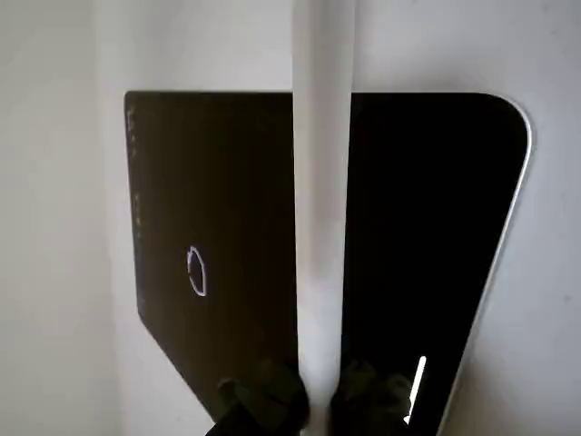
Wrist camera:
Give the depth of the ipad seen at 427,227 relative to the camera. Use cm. About 8.8 centimeters
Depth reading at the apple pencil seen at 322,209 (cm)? About 8.0 centimeters
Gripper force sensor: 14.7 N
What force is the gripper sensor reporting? 14.7 N
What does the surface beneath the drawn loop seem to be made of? It seems to be made of smooth, glossy glass.
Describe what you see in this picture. A white, pen-like stick is held by a dark gripper in front of a tablet with a dark screen, which has a small light-coloured loop drawn on it and lies on a pale surface.
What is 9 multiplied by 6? 9 multiplied by 6 is 54.
